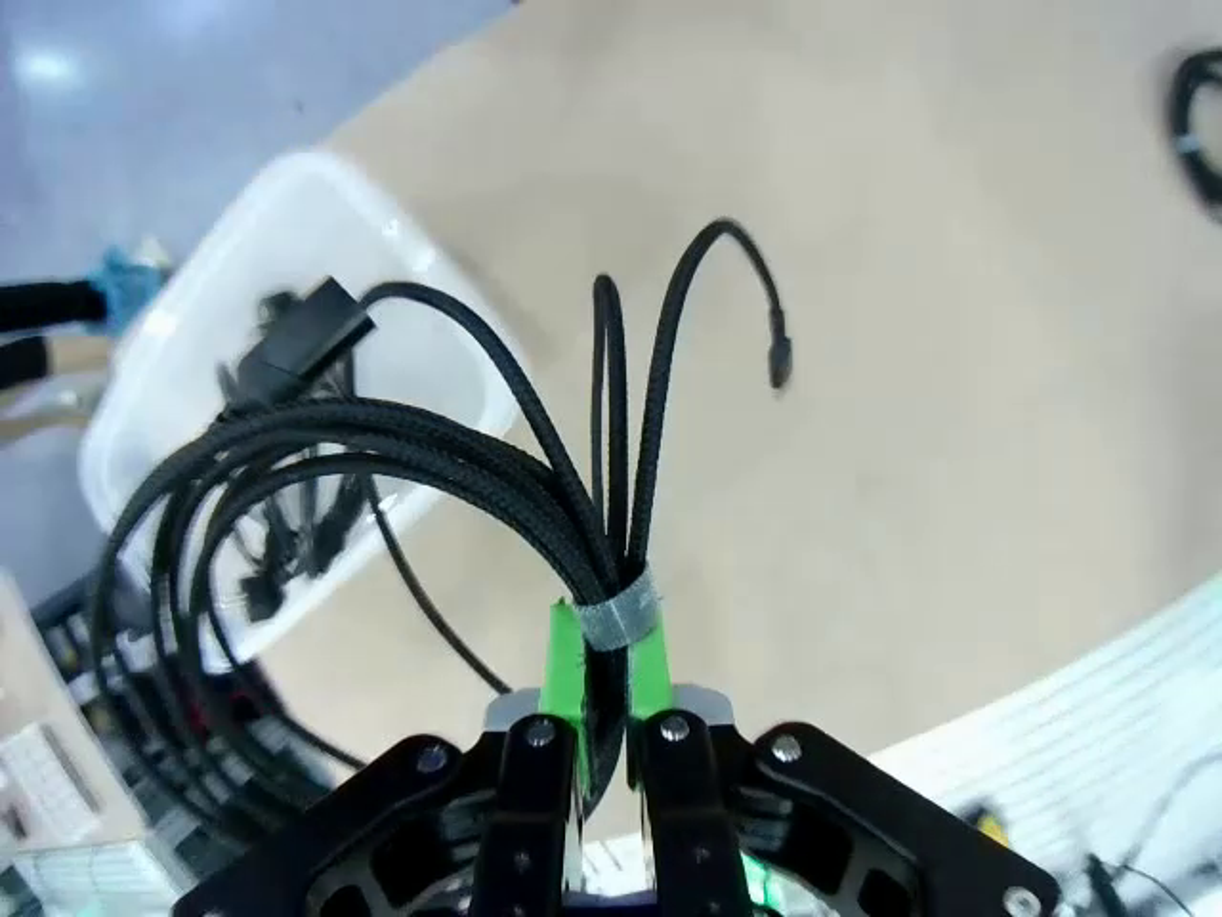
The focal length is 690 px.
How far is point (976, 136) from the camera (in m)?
0.361
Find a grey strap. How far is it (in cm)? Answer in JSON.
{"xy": [617, 621], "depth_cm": 13.1}
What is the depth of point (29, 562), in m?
1.896
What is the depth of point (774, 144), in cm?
38.9
